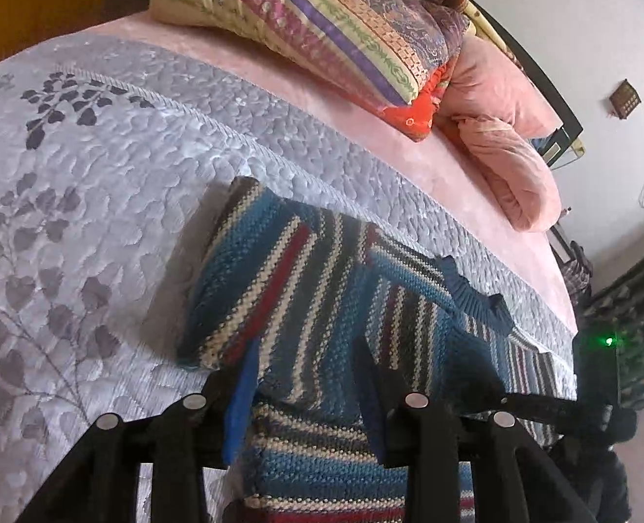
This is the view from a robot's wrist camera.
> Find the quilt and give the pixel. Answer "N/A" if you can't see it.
[74, 208]
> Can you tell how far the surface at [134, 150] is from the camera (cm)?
21.8 cm.
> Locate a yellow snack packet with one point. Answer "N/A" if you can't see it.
N/A
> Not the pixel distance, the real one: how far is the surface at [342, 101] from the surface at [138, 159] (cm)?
42.6 cm.
